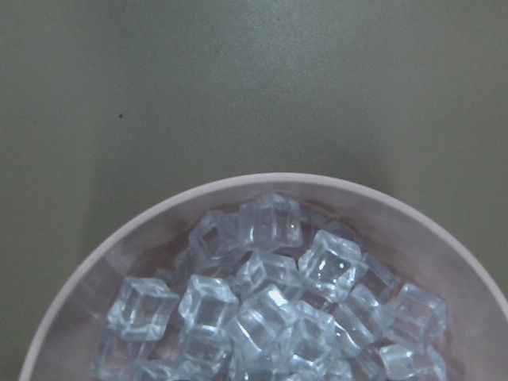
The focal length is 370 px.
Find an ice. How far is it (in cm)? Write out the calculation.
Position in the image: (140, 313)
Endpoints: (118, 298), (167, 321)
Size in the image = sqrt((167 - 118)**2 + (321 - 298)**2) = 54 px
Actual size ~ 2.7 cm
Depth = focal length * actual size / size in the image = 370 * 2.7 / 54 = 18.5 cm
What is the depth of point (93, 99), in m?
0.237
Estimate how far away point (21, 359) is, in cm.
23.0
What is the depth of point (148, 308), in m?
0.176
